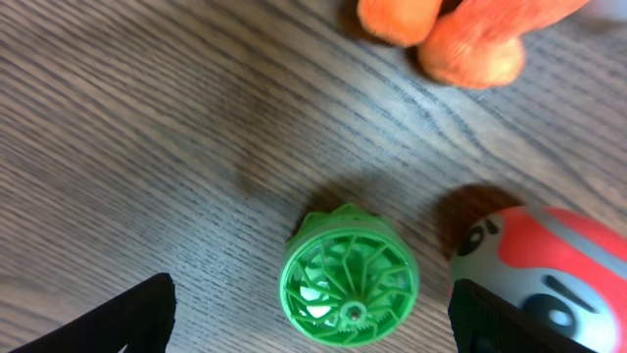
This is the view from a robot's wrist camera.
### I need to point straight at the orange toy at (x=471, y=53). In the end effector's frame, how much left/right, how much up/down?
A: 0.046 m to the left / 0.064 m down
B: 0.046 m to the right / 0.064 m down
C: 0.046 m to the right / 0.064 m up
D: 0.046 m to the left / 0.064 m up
C: 0.046 m to the right / 0.064 m up

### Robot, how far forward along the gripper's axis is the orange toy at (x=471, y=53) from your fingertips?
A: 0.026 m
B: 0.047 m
A: 0.026 m

